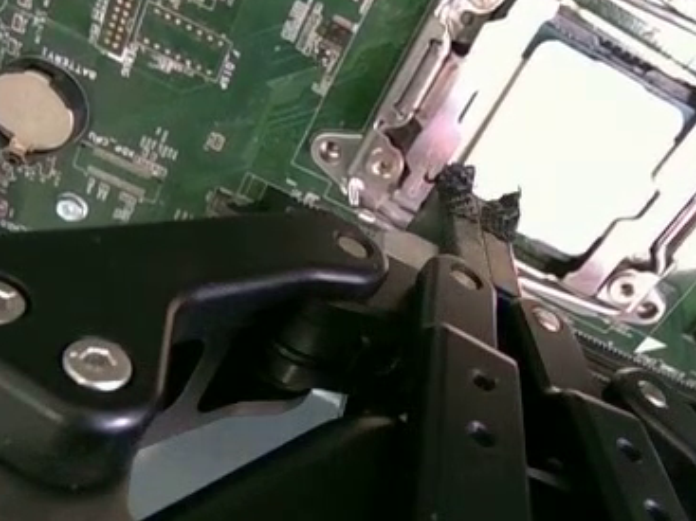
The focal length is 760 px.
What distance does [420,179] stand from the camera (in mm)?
177

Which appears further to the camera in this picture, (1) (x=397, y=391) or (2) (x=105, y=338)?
(1) (x=397, y=391)

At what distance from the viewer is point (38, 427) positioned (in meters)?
0.07

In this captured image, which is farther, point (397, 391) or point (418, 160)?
point (418, 160)

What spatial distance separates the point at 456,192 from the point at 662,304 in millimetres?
76

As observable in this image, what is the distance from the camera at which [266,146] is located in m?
0.18

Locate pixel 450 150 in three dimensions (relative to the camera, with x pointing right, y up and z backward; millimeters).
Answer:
(24, 25, -172)

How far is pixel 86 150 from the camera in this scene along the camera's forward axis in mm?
190

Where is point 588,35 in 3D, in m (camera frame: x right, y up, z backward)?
(0.052, 0.048, -0.158)

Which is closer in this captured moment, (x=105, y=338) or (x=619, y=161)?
(x=105, y=338)

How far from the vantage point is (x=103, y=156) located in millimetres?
191

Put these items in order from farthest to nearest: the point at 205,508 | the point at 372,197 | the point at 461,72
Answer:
the point at 372,197 > the point at 461,72 > the point at 205,508

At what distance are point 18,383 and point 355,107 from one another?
4.81 inches

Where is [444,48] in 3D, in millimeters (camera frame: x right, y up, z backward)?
(21, 45, -161)

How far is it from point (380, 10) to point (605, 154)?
0.06m

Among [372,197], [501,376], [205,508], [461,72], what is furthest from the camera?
[372,197]

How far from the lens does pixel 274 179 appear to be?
7.42 inches

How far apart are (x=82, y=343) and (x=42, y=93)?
0.394 feet

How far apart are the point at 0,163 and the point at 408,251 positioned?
118 mm

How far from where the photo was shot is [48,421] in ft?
0.22

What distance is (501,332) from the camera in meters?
0.12

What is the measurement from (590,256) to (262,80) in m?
0.09

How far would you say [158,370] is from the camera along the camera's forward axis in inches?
3.01
